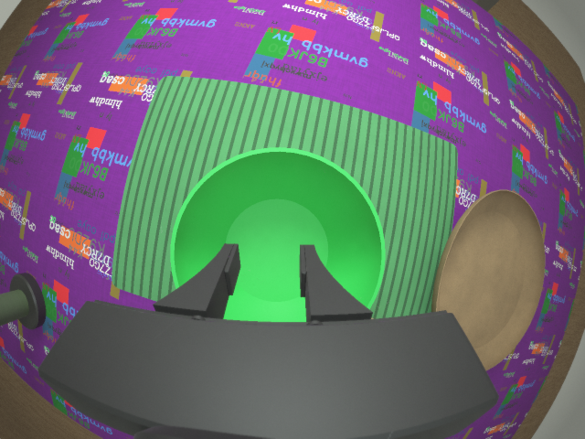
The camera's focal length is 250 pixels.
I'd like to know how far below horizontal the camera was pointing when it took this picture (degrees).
84
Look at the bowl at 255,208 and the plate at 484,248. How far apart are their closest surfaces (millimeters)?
102
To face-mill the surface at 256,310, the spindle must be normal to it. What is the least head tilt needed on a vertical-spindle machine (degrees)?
54
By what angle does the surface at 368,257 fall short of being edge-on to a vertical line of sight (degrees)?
17
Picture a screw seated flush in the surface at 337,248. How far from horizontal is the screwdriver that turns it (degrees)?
37
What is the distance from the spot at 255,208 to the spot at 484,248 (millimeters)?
324
